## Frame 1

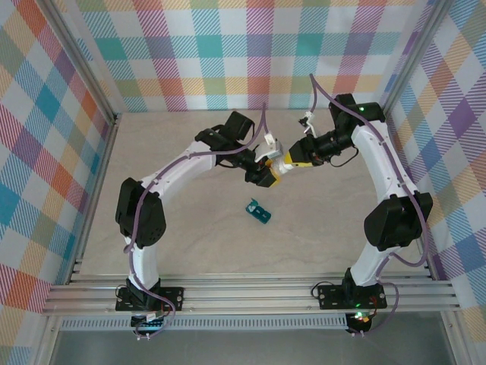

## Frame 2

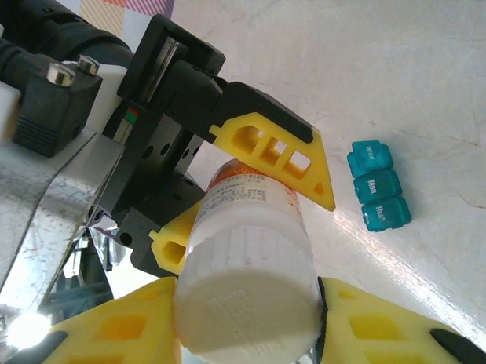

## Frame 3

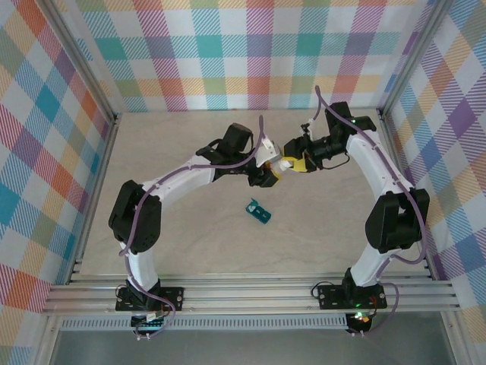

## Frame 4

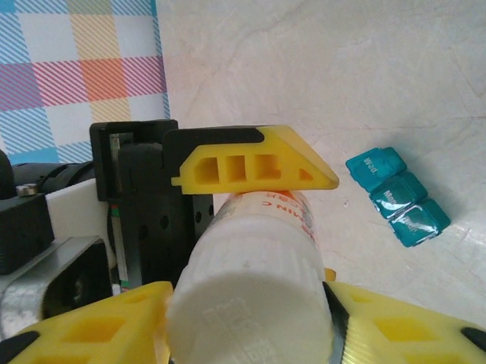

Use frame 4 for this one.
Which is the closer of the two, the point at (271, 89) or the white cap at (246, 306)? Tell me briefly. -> The nearer one is the white cap at (246, 306).
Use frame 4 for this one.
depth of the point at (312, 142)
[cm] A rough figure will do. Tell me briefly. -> The point at (312, 142) sits about 37 cm away.
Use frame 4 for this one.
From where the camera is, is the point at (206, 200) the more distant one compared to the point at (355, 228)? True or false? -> False
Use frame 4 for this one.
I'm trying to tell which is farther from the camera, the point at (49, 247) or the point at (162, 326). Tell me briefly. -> The point at (49, 247) is further away.
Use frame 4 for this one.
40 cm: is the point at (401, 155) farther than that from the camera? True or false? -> False
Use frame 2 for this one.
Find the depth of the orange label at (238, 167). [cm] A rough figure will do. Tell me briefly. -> It's 13 cm away.
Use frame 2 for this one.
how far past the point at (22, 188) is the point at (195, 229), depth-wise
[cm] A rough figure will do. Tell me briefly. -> That's about 4 cm.
